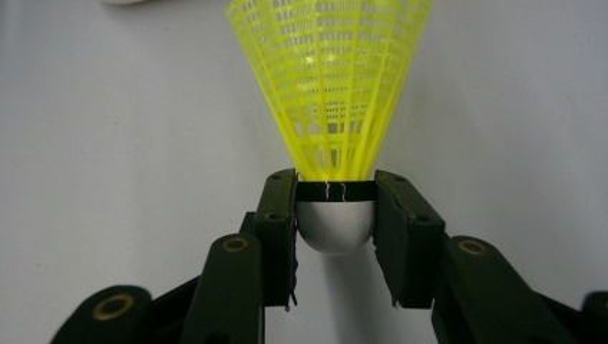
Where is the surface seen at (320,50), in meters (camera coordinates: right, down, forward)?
(0.004, -0.028, 0.073)

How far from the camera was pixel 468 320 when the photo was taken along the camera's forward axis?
51 millimetres

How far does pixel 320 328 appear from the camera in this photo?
0.120 m

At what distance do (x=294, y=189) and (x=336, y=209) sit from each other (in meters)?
0.012

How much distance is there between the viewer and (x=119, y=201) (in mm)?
144

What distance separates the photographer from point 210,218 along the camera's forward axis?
0.137 m

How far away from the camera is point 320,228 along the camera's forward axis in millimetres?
81

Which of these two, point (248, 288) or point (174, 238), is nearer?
point (248, 288)

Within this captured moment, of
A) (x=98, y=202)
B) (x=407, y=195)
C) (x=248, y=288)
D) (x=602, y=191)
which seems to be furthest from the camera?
(x=98, y=202)

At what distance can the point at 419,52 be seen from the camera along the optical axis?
150 millimetres

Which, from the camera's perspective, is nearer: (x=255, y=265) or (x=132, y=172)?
(x=255, y=265)

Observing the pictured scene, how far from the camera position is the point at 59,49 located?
6.84 inches

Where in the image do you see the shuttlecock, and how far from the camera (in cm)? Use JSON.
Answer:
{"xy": [333, 92], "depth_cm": 7.6}

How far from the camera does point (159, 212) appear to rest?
14.1 centimetres

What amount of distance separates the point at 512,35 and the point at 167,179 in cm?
17.7

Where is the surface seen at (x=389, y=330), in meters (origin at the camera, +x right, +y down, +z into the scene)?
(0.033, 0.060, 0.118)

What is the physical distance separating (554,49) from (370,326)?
5.85 inches

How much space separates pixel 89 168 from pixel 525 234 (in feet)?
0.643
